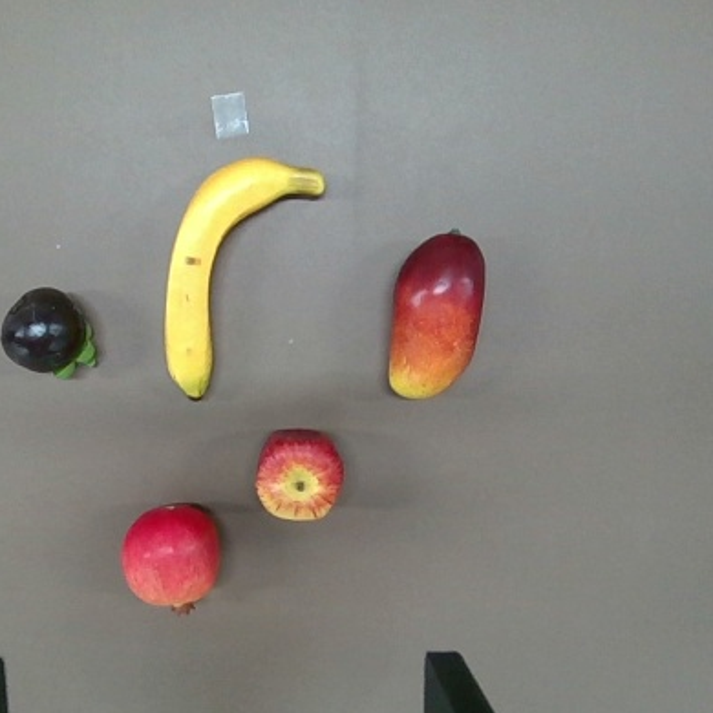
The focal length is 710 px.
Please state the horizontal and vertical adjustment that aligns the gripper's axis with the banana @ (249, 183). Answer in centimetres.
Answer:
0.1 cm left / 18.6 cm up
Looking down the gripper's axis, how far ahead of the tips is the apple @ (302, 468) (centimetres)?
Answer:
35.1 cm
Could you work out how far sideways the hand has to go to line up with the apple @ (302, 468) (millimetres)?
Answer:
37 mm right
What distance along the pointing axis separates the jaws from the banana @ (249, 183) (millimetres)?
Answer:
352 mm
